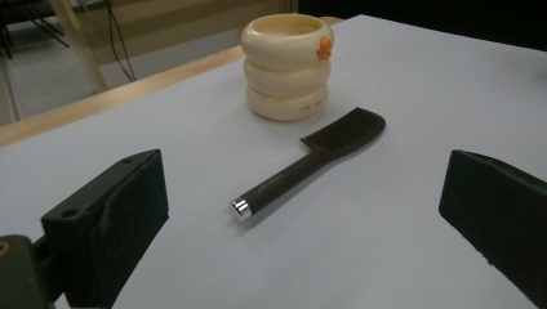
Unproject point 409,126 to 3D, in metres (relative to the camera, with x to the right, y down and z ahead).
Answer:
(0.157, -0.032, 0.323)

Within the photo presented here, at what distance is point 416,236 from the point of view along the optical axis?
8.52 inches

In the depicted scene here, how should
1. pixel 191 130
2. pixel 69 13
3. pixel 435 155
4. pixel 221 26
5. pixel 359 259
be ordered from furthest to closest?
pixel 221 26
pixel 69 13
pixel 191 130
pixel 435 155
pixel 359 259

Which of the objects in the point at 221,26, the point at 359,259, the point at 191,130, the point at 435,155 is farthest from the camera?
the point at 221,26

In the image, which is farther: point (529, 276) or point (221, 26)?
point (221, 26)

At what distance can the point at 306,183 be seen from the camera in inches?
10.28

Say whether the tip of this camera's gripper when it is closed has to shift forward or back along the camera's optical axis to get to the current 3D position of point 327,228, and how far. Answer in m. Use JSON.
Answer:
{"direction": "forward", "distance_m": 0.113}

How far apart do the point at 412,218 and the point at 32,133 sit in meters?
0.465

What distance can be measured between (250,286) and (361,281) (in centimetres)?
7.6

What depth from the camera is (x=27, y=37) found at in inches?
110.18

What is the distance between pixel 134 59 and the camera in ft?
4.714

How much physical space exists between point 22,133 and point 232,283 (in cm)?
37.6

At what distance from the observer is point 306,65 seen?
289 millimetres

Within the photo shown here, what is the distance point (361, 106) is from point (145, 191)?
32.5 cm

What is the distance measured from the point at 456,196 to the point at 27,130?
0.487 m

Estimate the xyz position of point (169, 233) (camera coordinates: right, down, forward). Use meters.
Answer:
(-0.084, 0.064, 0.225)

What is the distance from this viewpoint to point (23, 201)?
255mm

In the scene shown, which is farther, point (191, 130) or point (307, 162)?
point (191, 130)

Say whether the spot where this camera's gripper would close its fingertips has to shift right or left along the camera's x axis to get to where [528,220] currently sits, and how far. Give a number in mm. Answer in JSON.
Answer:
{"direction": "right", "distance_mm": 52}

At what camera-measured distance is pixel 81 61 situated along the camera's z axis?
5.112 feet

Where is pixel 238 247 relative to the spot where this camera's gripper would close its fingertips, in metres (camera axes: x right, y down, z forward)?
(-0.037, 0.069, 0.102)

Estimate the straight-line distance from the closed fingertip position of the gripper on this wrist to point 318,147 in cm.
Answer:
17.6

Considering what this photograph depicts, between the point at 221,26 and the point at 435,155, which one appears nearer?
the point at 435,155

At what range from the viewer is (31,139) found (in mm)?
327

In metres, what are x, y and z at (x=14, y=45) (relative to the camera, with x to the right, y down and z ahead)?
(-2.472, -1.045, 2.663)

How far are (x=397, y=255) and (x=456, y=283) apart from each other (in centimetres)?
3.9

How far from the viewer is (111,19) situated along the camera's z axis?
128.8cm
